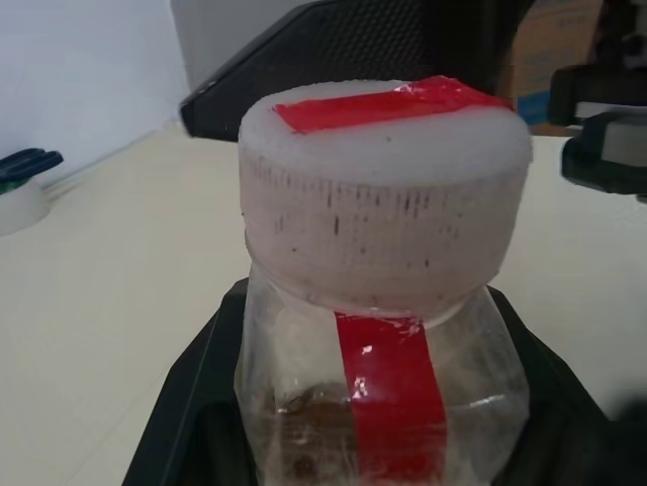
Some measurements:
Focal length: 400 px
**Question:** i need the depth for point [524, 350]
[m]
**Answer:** 0.067 meters

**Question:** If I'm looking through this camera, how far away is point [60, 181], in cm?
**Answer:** 61.9 centimeters

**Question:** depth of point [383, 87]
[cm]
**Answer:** 6.7 centimeters

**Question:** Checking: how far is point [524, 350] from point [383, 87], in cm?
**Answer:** 5.1 centimeters

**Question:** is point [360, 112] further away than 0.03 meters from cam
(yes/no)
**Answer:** Yes

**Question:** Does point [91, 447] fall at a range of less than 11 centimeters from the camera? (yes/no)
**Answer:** No

